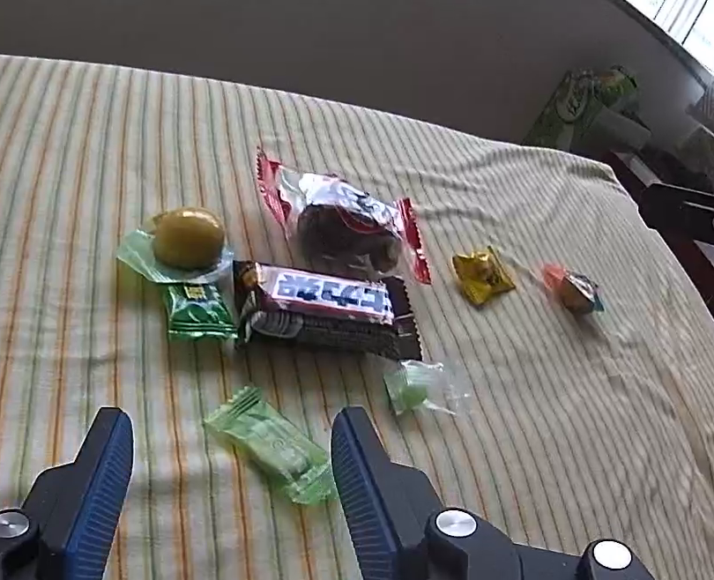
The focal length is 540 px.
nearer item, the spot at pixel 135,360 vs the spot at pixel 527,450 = spot at pixel 135,360
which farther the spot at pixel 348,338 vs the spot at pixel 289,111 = spot at pixel 289,111
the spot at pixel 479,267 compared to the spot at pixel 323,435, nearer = spot at pixel 323,435
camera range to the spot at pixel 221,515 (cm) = 14.8
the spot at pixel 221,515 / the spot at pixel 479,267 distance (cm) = 18.8
